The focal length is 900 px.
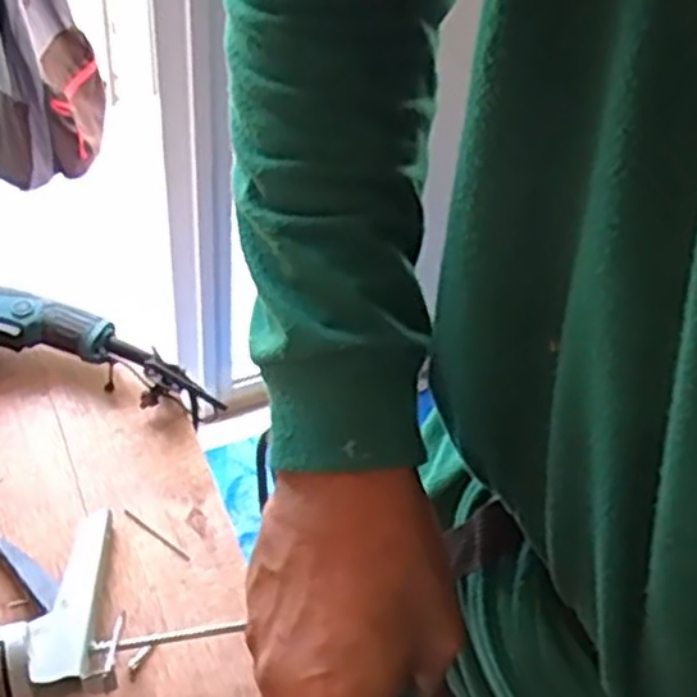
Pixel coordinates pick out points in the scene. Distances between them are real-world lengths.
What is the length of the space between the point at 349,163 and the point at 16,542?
1.467ft

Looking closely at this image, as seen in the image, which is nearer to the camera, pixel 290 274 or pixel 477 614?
pixel 290 274

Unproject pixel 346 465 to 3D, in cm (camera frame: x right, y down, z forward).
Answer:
(-0.2, 4.7, 35.9)

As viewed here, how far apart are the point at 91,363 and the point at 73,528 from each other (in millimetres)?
159

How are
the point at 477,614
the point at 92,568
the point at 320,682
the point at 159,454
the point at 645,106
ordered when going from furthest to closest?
the point at 159,454 > the point at 92,568 > the point at 477,614 > the point at 320,682 > the point at 645,106

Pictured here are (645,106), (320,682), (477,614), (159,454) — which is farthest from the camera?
(159,454)

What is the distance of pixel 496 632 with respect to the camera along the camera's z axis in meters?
0.400

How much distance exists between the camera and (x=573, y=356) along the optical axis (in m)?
0.280

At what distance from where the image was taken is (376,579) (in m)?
0.359

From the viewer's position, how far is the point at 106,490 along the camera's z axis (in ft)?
2.340

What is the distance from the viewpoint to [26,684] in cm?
55.0

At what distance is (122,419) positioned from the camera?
75.7 cm

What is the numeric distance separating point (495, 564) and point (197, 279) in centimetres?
115.9

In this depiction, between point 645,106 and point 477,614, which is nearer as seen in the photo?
point 645,106

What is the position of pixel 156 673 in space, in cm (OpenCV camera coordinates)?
(-13.5, 22.9, 60.7)

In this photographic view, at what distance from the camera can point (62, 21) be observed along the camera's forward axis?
1566mm

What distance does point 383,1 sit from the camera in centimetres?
35.2

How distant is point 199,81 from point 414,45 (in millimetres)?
922

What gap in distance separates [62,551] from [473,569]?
14.65 inches

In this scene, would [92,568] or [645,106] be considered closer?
[645,106]

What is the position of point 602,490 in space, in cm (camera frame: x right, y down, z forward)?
(7.7, 4.5, 29.0)

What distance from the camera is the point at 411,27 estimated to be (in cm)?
36.6

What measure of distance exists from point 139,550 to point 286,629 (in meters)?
0.340
